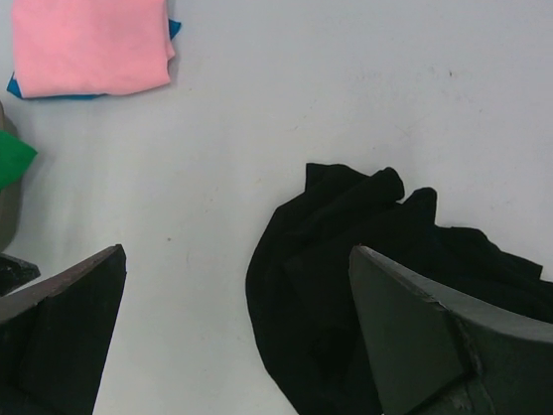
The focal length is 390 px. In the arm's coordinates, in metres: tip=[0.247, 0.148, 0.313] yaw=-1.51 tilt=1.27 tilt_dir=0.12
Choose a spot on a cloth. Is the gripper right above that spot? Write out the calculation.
Cloth: at (309, 339)
Spot straight below the gripper: (290, 321)
Error right in the image ≈ 0.018 m
Error up in the image ≈ -0.017 m
Image right, in the arm's axes = (cos(yaw), sin(yaw)) = (cos(-1.51), sin(-1.51)) = (0.061, -0.998)
Image up, in the arm's axes = (-sin(yaw), cos(yaw)) = (0.998, 0.061)
Move = error right × image right + error up × image up = 0.018 × (0.061, -0.998) + (-0.017) × (0.998, 0.061) = (-0.016, -0.019) m
Target = tip + move = (0.247, 0.148) + (-0.016, -0.019) = (0.231, 0.129) m
Length of the move = √((-0.016)² + (-0.019)²) = 0.025 m
Lined up (within 0.02 m)? 0.025 ≥ 0.02, so no
